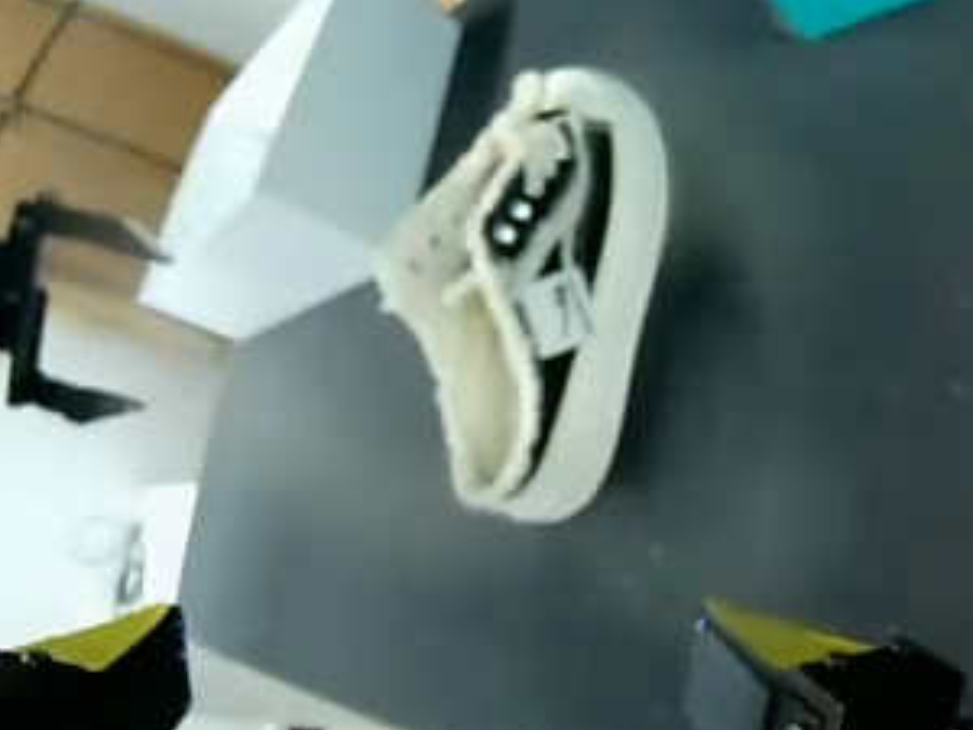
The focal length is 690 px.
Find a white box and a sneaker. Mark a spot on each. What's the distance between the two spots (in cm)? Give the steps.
White box: at (306, 160), depth ~ 51.4 cm
Sneaker: at (517, 270), depth ~ 30.7 cm
Gap across the image ~ 18.5 cm
Depth gap = 51.4 - 30.7 = 20.7 cm
Straight-line distance = sqrt(gap across the image**2 + depth gap**2) = sqrt(18.5**2 + 20.7**2) = 27.8 cm
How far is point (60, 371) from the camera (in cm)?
145.7
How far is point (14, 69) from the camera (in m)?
1.351
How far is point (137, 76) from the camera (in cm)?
154.8
